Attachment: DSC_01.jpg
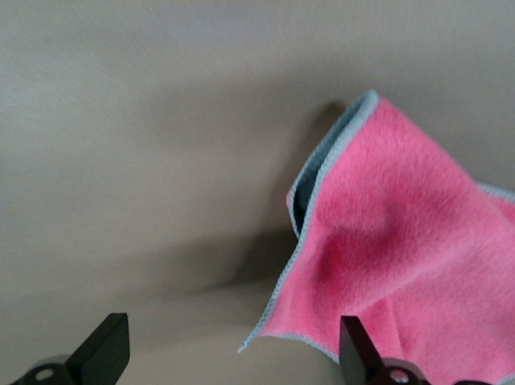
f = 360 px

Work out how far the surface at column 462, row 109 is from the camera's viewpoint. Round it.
about 8 inches
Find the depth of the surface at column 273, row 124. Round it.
about 7 inches
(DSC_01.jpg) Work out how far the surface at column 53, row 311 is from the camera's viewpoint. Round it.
about 8 inches
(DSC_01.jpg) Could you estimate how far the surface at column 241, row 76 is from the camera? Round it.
about 7 inches
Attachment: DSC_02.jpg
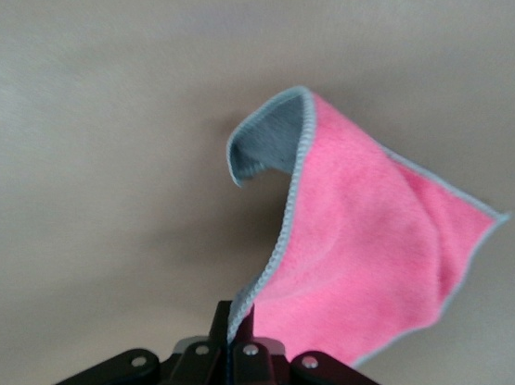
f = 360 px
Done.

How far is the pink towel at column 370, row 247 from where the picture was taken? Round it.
about 9 inches
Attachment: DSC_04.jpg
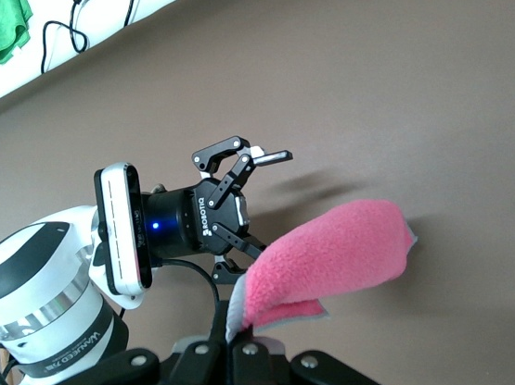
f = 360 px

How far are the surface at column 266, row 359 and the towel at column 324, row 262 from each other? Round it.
about 2 inches
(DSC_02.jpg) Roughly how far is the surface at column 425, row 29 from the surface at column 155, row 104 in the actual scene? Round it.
about 7 inches
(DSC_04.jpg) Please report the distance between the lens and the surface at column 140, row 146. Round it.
about 26 inches
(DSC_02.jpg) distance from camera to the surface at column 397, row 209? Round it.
about 9 inches
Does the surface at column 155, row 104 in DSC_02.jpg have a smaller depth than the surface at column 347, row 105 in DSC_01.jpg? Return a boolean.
false
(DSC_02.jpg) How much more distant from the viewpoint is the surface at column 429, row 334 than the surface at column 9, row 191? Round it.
about 3 inches
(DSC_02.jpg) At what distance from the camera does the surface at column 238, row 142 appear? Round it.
about 9 inches
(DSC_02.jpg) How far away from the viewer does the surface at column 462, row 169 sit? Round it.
about 11 inches
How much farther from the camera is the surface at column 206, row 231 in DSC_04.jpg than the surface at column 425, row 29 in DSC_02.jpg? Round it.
5 inches
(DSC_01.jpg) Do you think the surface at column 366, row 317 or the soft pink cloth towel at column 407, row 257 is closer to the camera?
the soft pink cloth towel at column 407, row 257
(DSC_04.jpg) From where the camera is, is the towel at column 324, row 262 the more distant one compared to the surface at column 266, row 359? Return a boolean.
true
